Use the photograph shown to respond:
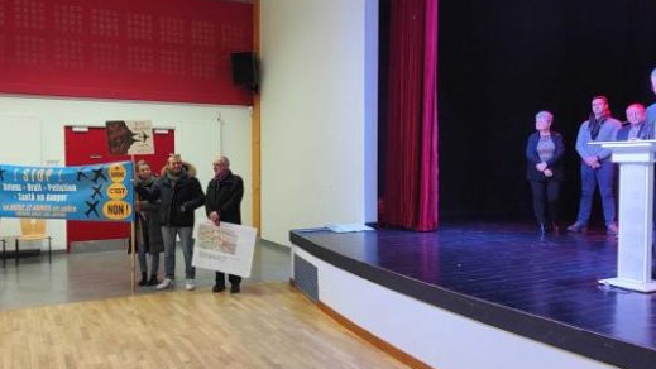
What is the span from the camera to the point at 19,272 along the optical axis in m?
6.00

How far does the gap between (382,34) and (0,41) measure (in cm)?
513

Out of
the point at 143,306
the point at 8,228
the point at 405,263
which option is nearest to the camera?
the point at 405,263

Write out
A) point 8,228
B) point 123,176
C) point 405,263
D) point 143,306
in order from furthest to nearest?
point 8,228
point 123,176
point 143,306
point 405,263

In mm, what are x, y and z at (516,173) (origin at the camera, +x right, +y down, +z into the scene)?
(2645, -148, 7597)

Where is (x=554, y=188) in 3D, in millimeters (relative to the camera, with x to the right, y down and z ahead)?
(2310, 48, 5528)

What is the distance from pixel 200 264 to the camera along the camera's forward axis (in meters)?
5.06

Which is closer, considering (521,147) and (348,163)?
(348,163)

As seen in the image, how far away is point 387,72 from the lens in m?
5.96

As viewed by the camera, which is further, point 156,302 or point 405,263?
point 156,302

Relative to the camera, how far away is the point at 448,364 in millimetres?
2828

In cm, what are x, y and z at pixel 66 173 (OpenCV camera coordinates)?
(-280, -11, 559)

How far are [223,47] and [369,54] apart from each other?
381cm

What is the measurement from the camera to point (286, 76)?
7.61 metres

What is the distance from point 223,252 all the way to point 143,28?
4549 mm

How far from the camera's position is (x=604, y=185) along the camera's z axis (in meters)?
5.48

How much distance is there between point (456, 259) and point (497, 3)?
4.53 metres

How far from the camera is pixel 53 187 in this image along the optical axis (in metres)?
5.57

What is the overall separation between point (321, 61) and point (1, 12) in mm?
4430

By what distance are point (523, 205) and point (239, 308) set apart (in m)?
4.93

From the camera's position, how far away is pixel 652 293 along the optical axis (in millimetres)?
2892

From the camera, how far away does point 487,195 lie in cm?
771

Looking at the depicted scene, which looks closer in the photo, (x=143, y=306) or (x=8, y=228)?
(x=143, y=306)
